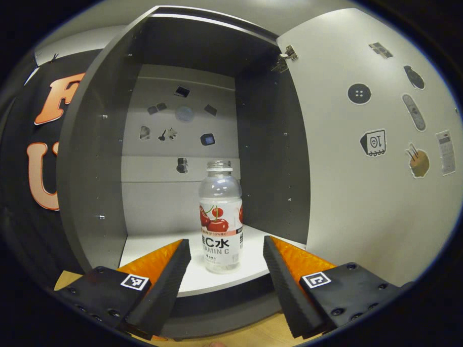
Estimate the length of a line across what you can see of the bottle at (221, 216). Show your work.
True size ≈ 6.1 cm
Edge pixels: (200, 217), (242, 216)
Apparent size = sqrt((242 - 200)^2 + (217 - 216)^2) = 42 px
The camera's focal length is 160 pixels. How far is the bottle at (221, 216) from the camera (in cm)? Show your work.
Distance from the camera = focal length * true size / apparent size = 160 * 6.1 / 42 = 23.2 cm
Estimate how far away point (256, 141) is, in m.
0.46
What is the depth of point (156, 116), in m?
0.44
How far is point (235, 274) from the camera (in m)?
0.20
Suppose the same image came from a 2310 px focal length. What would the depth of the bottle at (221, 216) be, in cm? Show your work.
Distance from the camera = focal length * true size / apparent size = 2310 * 6.1 / 42 = 335.5 cm
